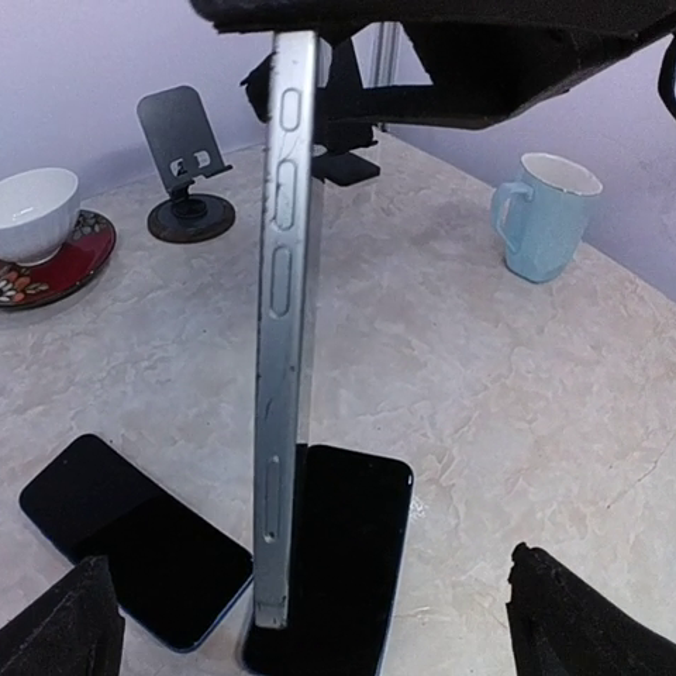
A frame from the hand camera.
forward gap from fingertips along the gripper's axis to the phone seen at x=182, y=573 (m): 0.102
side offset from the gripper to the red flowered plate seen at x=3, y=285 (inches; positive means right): -11.3
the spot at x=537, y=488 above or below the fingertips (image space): above
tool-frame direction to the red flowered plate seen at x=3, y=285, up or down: down
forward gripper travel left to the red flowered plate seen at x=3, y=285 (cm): 33.1
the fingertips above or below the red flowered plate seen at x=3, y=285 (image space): below
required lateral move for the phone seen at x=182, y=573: left
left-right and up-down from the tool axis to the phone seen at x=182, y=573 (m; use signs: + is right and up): (-0.069, -0.137)
